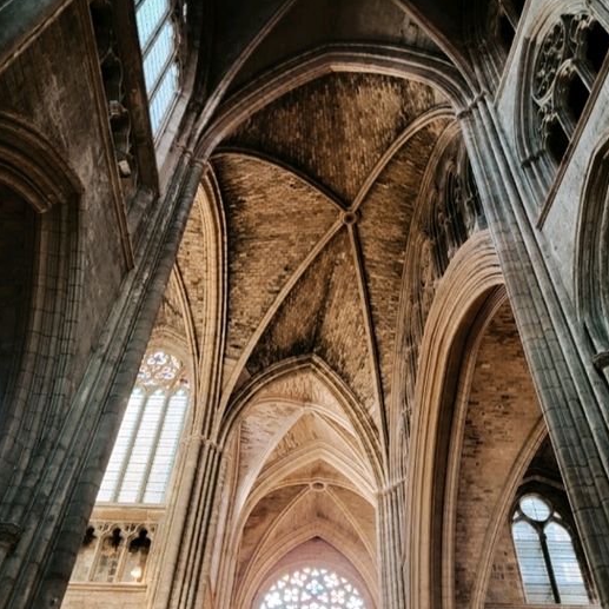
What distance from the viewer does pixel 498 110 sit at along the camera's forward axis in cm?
817

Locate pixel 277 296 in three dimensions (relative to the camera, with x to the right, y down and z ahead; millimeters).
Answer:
(-608, -191, 14314)

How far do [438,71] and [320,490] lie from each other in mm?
12854

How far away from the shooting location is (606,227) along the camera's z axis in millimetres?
5116

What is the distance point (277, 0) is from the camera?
10.3 meters

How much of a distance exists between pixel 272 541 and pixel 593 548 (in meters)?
15.9

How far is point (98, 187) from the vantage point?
575 centimetres

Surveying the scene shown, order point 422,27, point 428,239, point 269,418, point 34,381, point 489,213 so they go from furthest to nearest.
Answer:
point 269,418 > point 428,239 > point 422,27 > point 489,213 > point 34,381

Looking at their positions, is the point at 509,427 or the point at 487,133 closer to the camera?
the point at 487,133

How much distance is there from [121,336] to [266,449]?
36.3ft

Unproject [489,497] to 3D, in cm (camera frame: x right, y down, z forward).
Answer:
(320, 333, 1105)

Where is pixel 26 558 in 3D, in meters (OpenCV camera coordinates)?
(-1.80, 1.64, 4.20)

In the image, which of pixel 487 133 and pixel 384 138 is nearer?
pixel 487 133

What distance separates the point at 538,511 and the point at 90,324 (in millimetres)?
10287

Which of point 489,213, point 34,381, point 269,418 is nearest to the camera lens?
point 34,381

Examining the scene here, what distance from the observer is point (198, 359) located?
13.9m

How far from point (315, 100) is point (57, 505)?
953 cm

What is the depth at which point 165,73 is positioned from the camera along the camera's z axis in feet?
28.8

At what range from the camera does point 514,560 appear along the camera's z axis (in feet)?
37.4

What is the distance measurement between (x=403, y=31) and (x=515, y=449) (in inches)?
294

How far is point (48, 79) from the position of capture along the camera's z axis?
4721 mm

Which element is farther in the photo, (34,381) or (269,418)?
(269,418)

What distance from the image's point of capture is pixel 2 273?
17.9 ft
